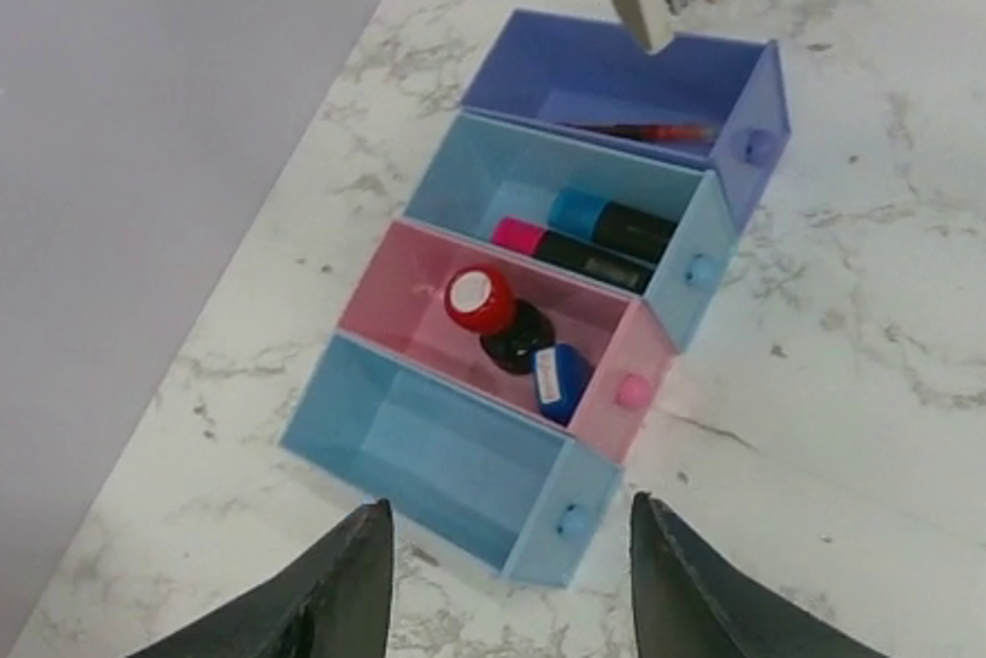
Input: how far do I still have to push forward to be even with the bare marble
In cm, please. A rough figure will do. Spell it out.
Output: Nineteen centimetres.
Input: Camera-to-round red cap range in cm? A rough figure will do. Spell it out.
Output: Forty-six centimetres.
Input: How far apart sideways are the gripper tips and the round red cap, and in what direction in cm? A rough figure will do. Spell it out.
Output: Two centimetres to the left.
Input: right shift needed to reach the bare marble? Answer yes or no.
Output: Yes.
